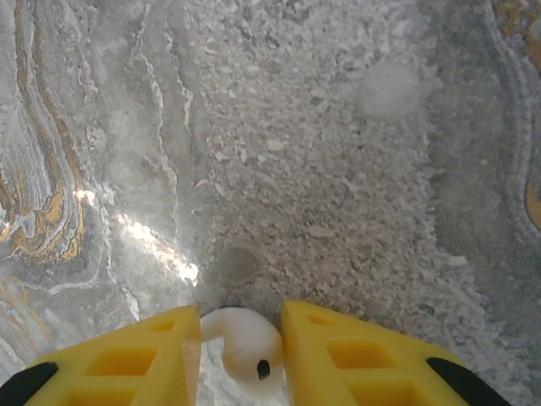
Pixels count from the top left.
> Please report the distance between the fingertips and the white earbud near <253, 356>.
9 millimetres
